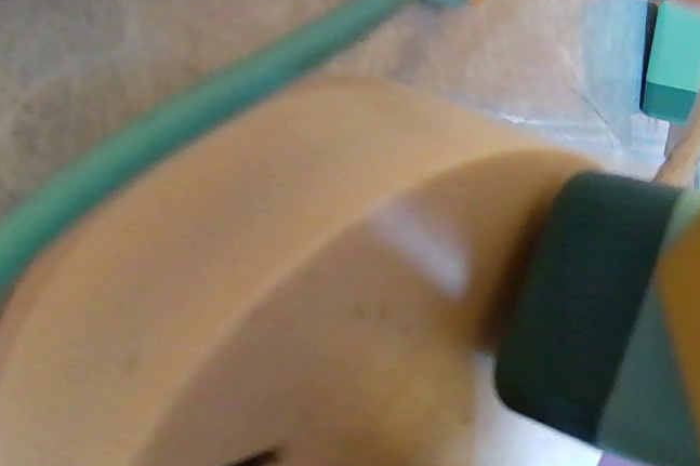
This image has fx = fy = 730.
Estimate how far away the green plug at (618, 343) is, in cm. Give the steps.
Actual span ≈ 2.6 cm
Opposite edges: (597, 447), (653, 183)
Span in the image = sqrt((653 - 597)^2 + (447 - 183)^2) = 270 px
Depth = focal length * actual span / span in the image = 730 * 2.6 / 270 = 7.0 cm
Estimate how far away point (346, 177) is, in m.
0.06
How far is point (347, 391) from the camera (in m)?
0.06
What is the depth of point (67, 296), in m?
0.06
